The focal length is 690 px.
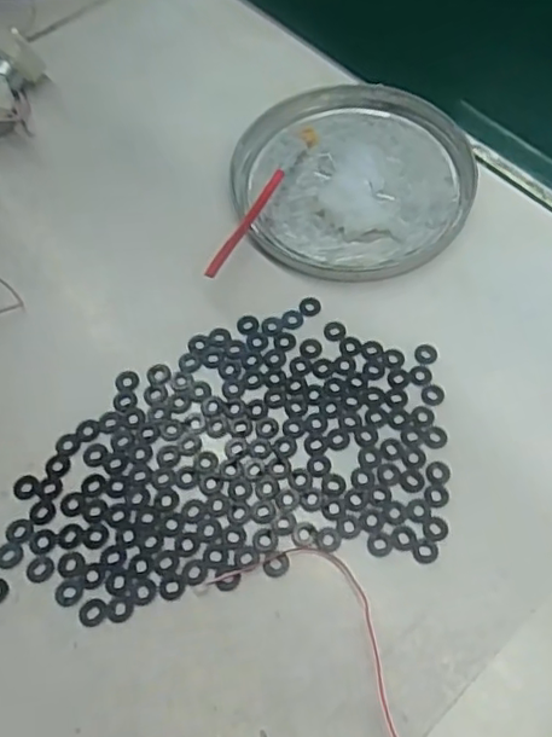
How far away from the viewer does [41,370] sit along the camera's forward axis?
340mm

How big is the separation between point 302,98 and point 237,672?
30.8 centimetres

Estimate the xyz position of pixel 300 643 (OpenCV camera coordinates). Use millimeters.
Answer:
(10, 107, 269)

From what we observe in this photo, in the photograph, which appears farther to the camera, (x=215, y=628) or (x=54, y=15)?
(x=54, y=15)

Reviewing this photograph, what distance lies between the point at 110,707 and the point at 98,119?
0.322 metres

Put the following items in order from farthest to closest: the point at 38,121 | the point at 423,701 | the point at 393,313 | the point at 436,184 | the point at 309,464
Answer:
the point at 38,121, the point at 436,184, the point at 393,313, the point at 309,464, the point at 423,701

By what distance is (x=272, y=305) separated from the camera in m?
0.340

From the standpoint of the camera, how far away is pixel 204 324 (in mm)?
338

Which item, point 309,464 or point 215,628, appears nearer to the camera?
point 215,628

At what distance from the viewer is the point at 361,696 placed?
0.258m

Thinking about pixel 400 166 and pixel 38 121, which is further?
pixel 38 121

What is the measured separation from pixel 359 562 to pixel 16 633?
0.443 ft

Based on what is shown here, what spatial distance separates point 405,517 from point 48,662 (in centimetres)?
14.8

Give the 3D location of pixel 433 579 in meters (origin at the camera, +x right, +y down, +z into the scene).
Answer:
(0.065, 0.086, 0.275)

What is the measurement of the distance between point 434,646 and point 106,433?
16.7 cm

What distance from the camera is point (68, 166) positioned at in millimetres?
408

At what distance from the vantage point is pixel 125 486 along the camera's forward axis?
0.306 metres

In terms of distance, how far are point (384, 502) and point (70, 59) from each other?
1.113 feet

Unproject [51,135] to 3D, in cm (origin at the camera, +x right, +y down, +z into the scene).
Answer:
(-12.8, -13.5, 41.6)

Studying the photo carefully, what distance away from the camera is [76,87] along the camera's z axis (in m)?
0.435

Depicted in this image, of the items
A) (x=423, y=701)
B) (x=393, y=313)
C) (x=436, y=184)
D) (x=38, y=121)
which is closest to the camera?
(x=423, y=701)

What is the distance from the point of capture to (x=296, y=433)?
0.310 metres

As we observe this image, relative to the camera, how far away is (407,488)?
0.293 metres
